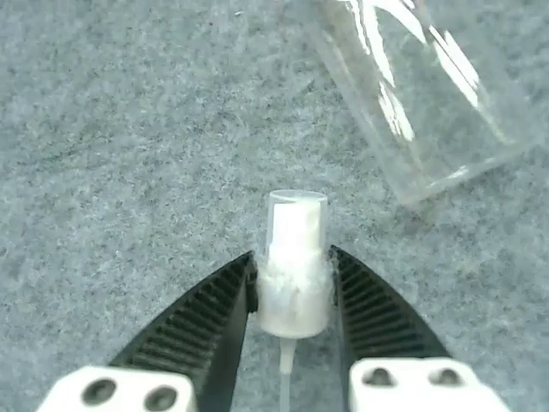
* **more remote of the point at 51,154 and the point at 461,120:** point at 51,154
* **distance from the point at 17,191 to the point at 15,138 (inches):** 1
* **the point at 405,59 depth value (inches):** 6
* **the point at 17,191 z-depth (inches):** 7
